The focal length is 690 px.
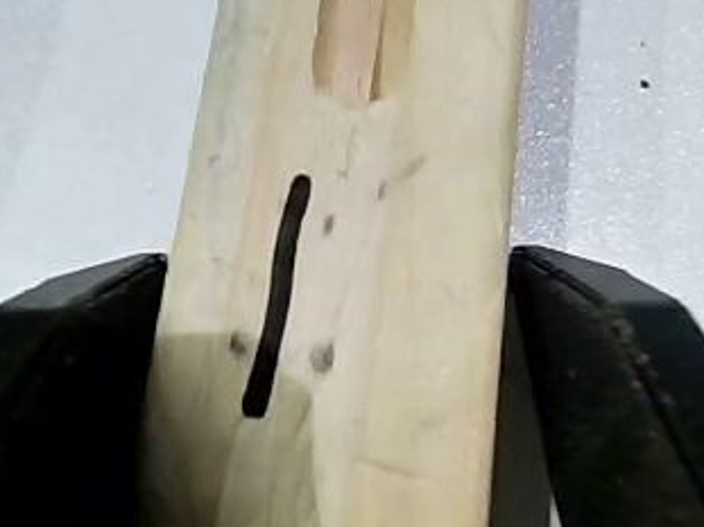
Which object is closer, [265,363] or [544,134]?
[265,363]

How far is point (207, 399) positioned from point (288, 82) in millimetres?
42

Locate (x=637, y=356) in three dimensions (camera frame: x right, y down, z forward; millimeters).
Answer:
(27, 9, 66)

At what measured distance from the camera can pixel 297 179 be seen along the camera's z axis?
86mm

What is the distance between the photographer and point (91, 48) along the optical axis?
12.0 centimetres

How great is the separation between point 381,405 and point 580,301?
0.081 ft

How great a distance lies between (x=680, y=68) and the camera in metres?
0.114

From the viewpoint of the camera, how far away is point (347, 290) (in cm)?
8.0

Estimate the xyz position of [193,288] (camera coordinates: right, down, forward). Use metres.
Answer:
(-0.019, 0.003, 0.083)

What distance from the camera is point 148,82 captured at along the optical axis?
0.118m

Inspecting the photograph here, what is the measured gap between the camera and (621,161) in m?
0.112

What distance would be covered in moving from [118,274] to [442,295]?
0.039 metres

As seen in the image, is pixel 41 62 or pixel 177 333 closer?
pixel 177 333

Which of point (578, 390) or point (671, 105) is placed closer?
point (578, 390)

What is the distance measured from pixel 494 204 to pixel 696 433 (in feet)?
0.109

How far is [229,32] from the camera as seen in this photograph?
0.091 meters

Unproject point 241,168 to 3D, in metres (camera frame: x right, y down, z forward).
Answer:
(-0.014, -0.012, 0.086)

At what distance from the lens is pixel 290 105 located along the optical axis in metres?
0.088

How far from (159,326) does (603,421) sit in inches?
1.99

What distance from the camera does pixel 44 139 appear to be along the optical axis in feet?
0.384
